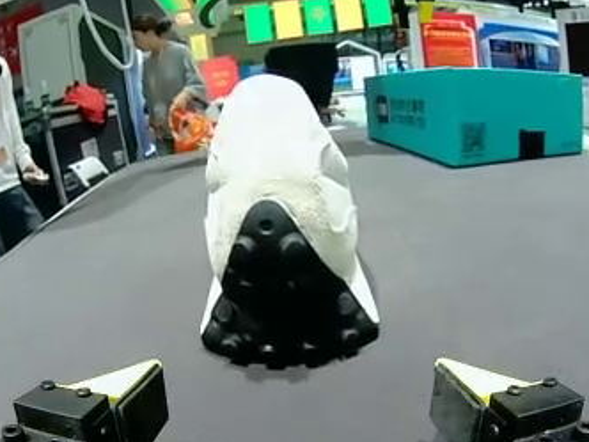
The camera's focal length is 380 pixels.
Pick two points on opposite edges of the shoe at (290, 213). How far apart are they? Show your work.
True size ≈ 13.2 cm
Edges: (290, 80), (290, 364)
Size in the image = 364 - 80 = 284 px
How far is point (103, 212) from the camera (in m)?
0.519
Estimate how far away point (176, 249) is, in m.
0.332
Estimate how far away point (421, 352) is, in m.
0.165
